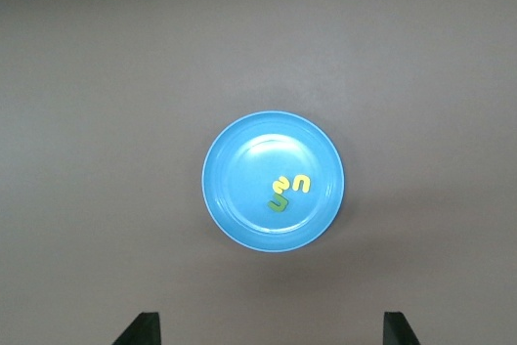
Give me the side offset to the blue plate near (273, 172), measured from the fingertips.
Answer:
Left by 2.5 centimetres
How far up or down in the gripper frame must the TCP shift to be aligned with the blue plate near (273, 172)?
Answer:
Up by 3.6 centimetres
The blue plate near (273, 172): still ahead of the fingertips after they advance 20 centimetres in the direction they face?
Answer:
Yes
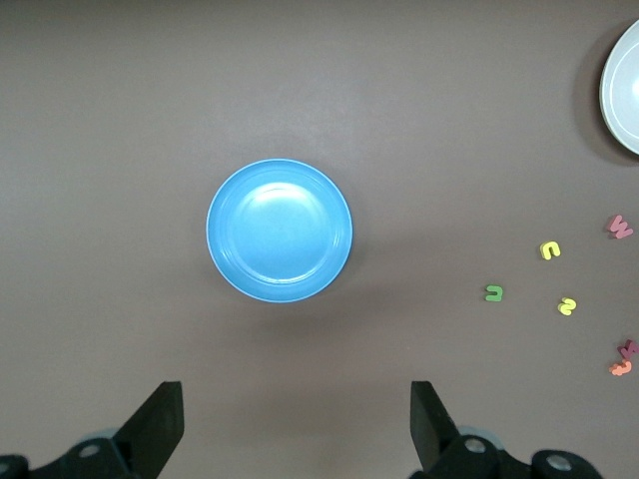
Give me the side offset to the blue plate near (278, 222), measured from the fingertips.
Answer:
Left by 5.3 centimetres
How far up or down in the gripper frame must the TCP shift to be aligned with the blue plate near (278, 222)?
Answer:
Up by 5.9 centimetres
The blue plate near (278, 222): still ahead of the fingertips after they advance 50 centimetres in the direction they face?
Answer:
No
